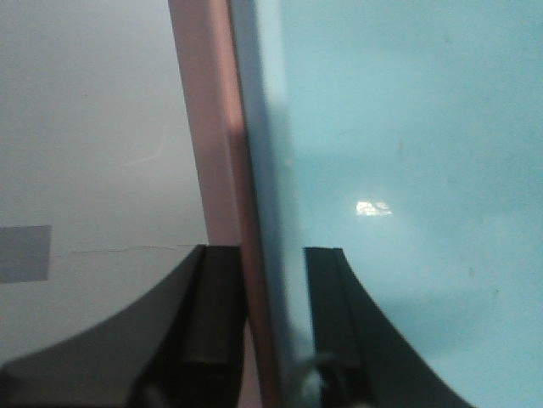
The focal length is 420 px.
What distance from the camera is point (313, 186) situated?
7.02 inches

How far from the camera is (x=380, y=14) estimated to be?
0.567 ft

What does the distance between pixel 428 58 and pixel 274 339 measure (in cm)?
13.9

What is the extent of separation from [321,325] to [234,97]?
56 mm

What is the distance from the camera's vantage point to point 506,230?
0.193m

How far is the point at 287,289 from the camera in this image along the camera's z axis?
0.306ft

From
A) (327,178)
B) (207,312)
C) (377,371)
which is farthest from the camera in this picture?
(327,178)

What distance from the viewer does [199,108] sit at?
0.153 m

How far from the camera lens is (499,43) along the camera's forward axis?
0.191 metres

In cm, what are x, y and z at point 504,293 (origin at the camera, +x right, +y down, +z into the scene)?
(11.1, 5.0, 19.3)

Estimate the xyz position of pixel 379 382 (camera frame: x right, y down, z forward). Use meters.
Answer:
(0.018, 0.030, 0.064)

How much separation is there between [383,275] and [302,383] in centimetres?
10.9

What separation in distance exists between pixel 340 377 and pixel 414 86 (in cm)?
14.5

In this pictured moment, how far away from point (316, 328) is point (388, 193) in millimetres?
116

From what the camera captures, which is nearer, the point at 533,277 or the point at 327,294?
the point at 327,294

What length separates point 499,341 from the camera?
0.191m

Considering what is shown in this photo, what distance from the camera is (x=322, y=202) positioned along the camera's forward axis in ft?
0.590

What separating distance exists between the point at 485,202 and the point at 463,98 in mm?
48

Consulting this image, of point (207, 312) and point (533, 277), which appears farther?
point (533, 277)

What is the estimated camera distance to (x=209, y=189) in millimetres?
156

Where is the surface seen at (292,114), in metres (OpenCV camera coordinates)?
(0.012, -0.028, 0.169)

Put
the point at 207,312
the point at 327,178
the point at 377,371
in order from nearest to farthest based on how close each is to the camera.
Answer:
the point at 377,371
the point at 207,312
the point at 327,178

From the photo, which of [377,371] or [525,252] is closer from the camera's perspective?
[377,371]
